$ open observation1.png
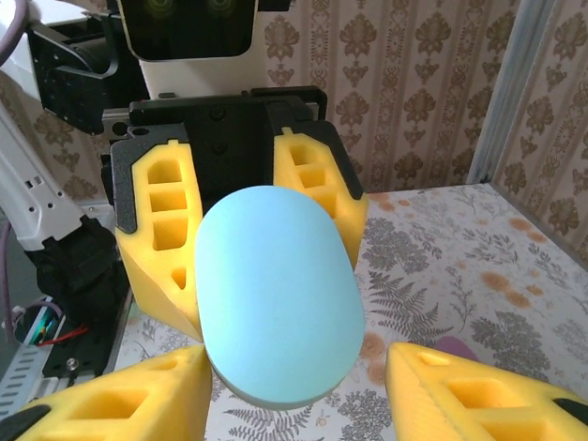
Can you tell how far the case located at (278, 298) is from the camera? 8.6 cm
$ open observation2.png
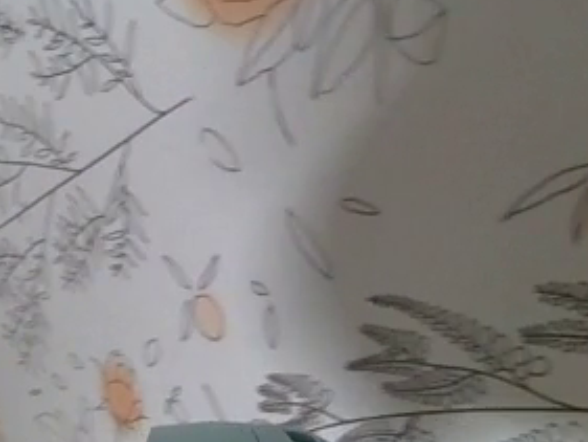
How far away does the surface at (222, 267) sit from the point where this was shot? 14.9 cm
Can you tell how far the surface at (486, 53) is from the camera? 10.0 cm
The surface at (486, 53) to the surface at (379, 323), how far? 4.4 cm
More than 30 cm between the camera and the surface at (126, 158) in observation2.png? no
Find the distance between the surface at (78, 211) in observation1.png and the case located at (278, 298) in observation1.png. 42.5 cm
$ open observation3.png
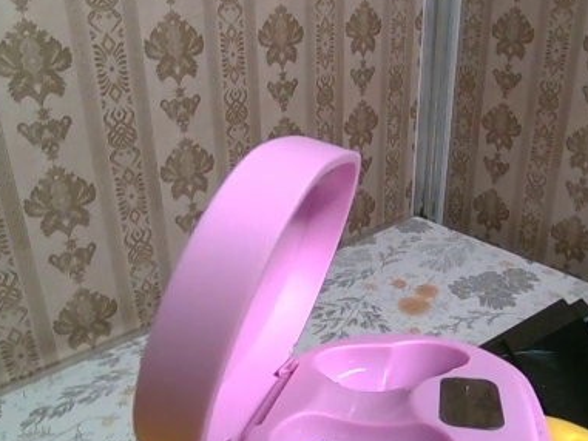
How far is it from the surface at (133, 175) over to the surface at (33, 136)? 10.8 cm
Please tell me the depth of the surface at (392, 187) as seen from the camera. 96.7 cm
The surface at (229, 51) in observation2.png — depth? 13.5 cm
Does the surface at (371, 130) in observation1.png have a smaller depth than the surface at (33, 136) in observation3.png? no
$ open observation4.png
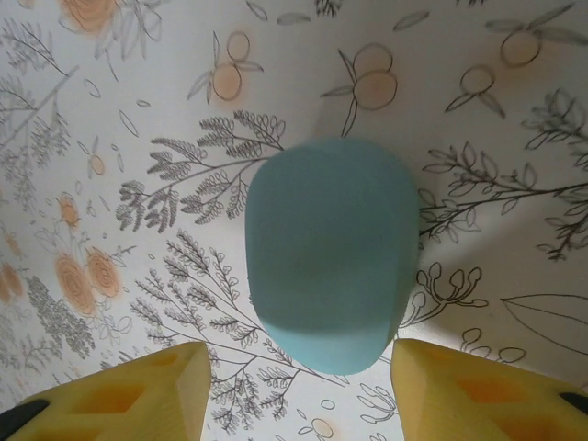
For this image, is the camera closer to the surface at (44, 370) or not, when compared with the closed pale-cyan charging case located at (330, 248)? no
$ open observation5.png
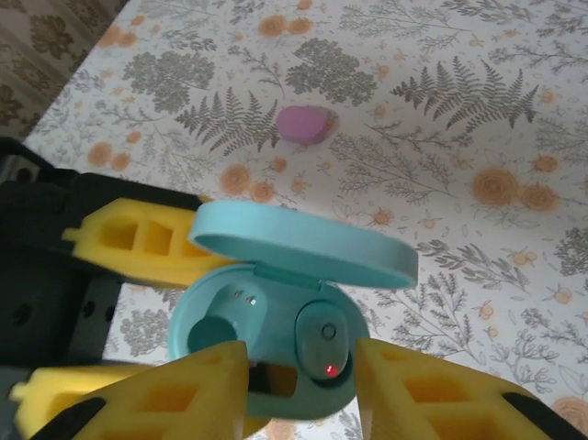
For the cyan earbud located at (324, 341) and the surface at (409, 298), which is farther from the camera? the surface at (409, 298)
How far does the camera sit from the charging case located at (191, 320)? 9.7 cm
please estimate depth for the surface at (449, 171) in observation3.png 97.4 cm
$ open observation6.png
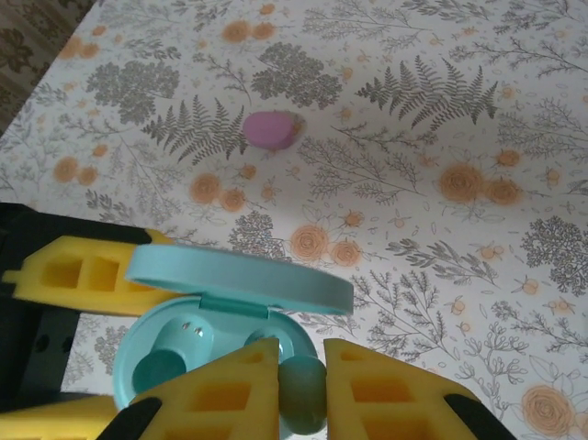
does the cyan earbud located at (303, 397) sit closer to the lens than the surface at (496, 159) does yes
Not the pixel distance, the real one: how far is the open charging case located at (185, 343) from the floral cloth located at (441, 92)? 41.3 cm
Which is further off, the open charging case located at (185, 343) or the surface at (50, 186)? the surface at (50, 186)
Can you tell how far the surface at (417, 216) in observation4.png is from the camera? 8.7 cm
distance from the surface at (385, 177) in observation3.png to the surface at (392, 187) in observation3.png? 2.8 cm
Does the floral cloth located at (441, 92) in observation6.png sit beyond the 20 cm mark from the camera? yes
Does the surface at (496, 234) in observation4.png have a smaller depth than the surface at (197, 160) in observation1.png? yes
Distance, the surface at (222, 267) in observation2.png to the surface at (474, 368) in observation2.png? 5.4 cm
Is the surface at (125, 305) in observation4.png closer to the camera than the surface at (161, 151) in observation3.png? yes
